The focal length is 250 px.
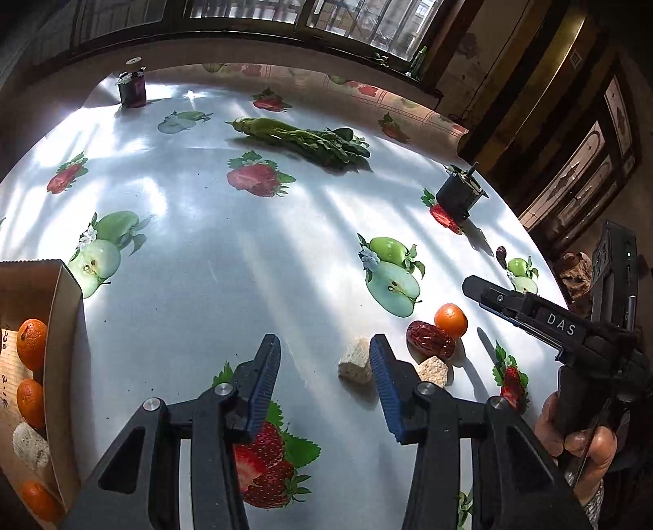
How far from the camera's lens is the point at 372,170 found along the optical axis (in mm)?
332

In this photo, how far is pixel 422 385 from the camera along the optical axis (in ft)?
0.249

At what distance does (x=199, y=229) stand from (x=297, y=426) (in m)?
0.167

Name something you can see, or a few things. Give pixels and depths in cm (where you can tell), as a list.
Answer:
- fruit-print tablecloth (245, 253): 18.9 cm
- red date (431, 341): 17.6 cm
- dark jar (133, 88)
- orange (451, 320): 18.8 cm
- cardboard box (61, 326)
- beige crumbly block (355, 365): 14.6 cm

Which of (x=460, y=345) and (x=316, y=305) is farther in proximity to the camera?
(x=460, y=345)

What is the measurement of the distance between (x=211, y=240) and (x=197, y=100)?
1.173ft

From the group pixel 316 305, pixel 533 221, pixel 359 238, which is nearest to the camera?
pixel 316 305

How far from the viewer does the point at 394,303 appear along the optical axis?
8.23 inches

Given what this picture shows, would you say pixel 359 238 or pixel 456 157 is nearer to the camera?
pixel 359 238

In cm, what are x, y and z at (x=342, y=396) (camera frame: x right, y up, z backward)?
(1.1, -8.0, -15.2)

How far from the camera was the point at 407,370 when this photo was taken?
0.087 metres

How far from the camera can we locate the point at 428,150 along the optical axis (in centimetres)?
48.7

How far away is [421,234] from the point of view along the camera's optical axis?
0.282 metres

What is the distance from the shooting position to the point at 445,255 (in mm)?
276

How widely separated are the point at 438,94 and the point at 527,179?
2.366 feet

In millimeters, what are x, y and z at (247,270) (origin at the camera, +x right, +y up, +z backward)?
(-58, 4, -182)

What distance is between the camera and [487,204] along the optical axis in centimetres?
40.4

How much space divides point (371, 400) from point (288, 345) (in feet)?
0.226
